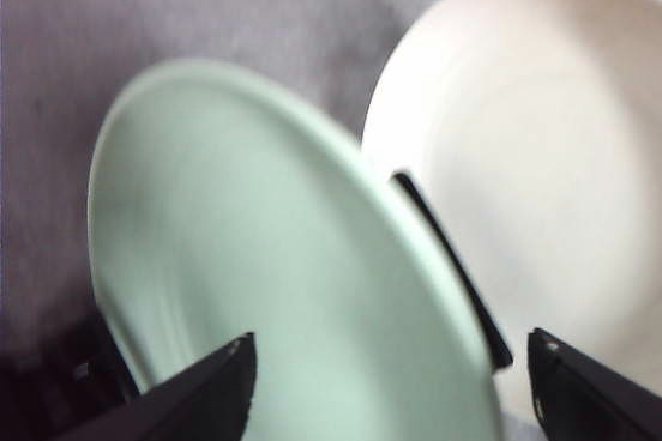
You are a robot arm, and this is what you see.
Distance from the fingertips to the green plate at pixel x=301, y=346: 2.9 in.
